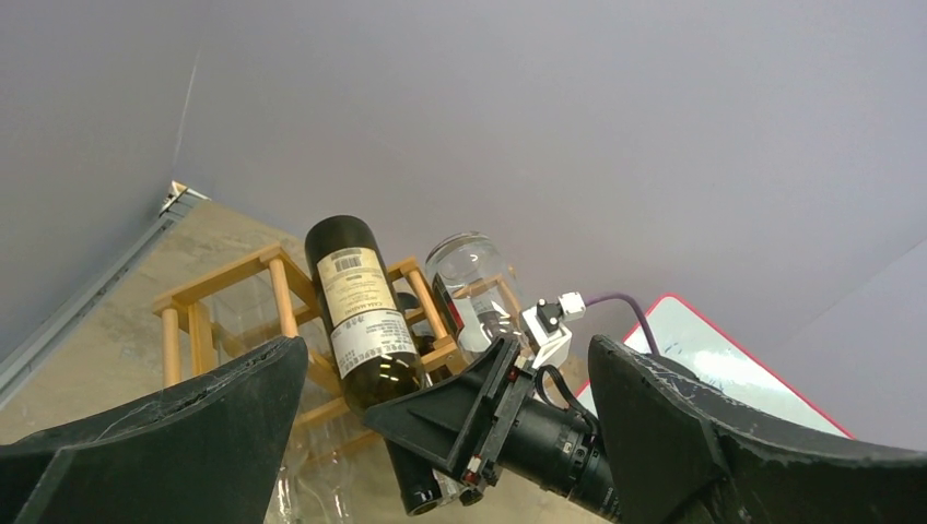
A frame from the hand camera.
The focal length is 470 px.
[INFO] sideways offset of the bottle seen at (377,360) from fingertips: left by 68 millimetres
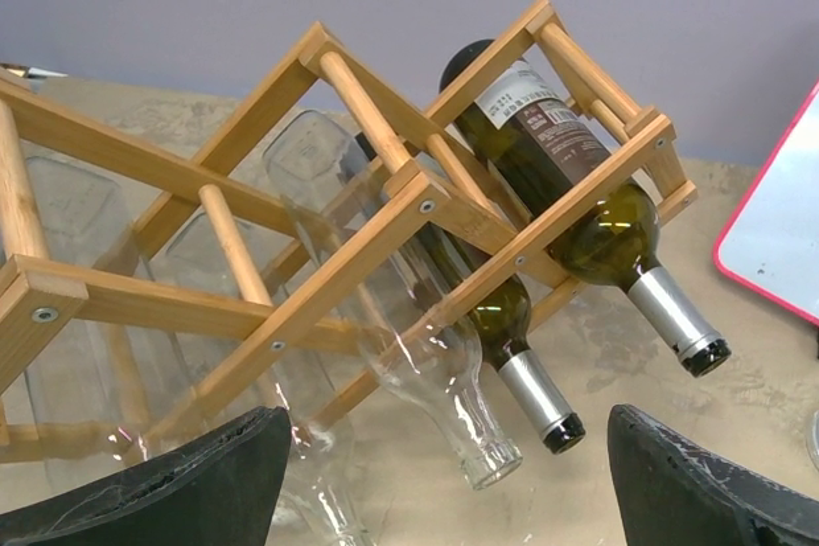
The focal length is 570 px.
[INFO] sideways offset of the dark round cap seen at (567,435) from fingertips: right by 67 millimetres
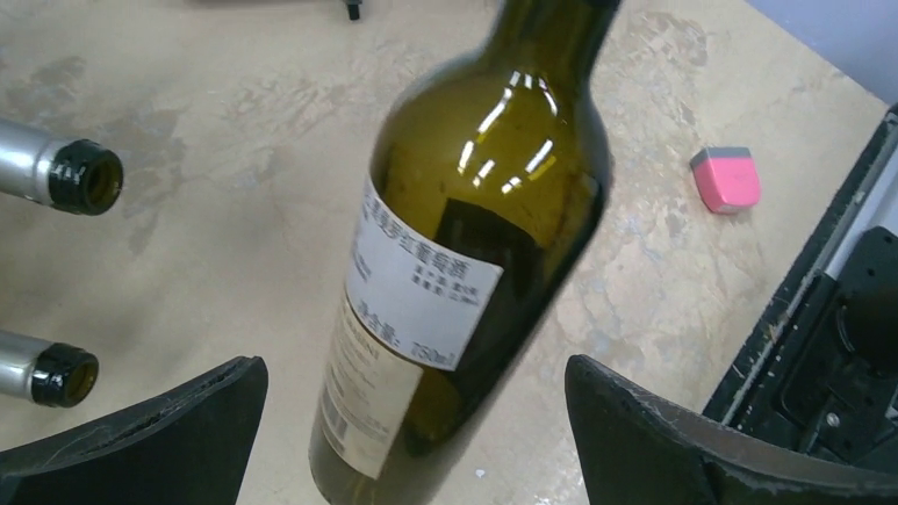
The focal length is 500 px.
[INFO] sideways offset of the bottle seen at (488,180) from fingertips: right by 20 millimetres
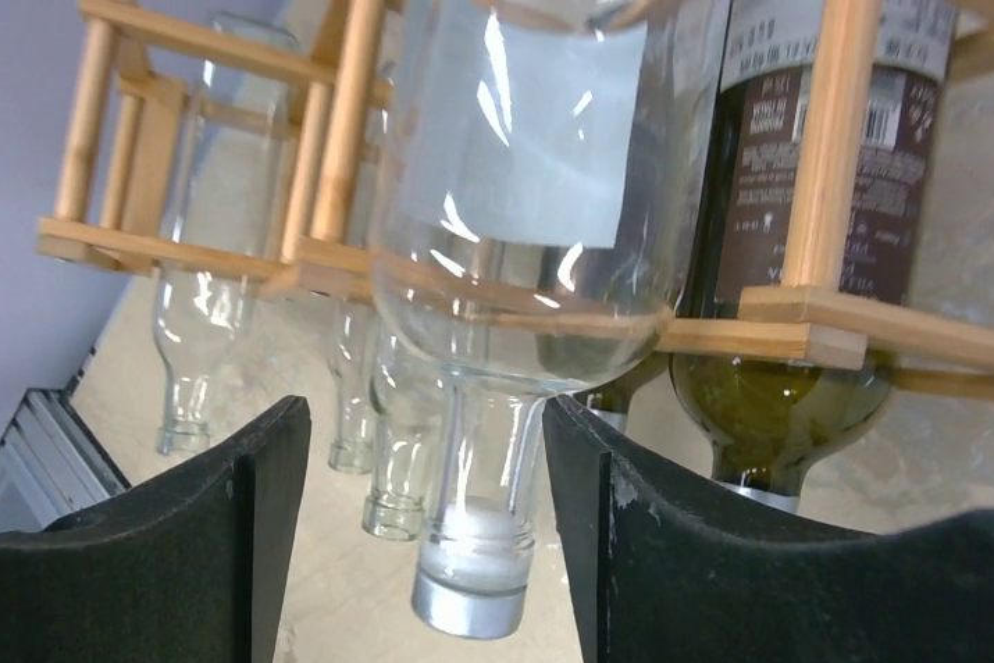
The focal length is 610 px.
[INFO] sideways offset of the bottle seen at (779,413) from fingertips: right by 119 millimetres
